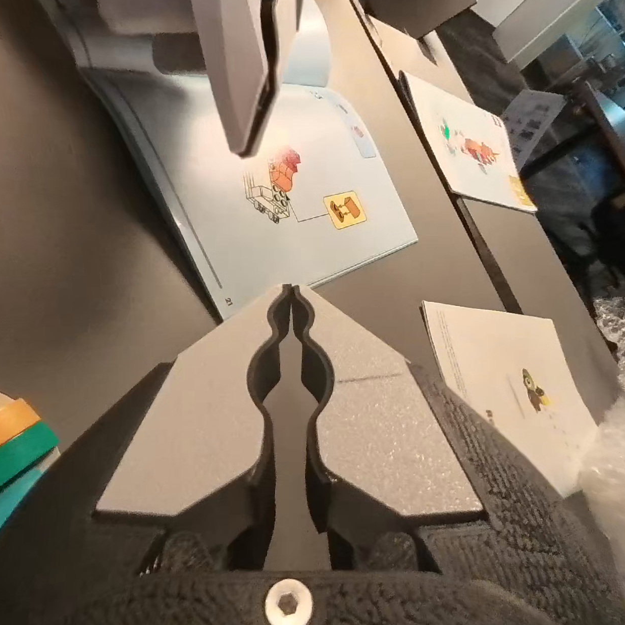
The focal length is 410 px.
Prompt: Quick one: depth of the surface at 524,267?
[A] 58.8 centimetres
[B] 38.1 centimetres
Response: [B]

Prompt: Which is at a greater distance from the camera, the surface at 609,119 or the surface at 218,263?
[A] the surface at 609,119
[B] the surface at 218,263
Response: [A]

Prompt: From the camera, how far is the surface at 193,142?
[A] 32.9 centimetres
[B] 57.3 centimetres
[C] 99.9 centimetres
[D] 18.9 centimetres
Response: [D]

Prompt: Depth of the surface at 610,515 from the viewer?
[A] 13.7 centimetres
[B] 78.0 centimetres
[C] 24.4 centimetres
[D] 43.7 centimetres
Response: [C]

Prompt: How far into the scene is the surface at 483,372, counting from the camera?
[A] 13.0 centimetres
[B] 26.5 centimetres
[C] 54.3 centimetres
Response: [B]

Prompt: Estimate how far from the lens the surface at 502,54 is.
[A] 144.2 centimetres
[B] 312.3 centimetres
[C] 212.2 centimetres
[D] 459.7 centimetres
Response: [D]

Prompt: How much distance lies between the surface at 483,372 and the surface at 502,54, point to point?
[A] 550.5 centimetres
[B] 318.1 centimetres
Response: [A]

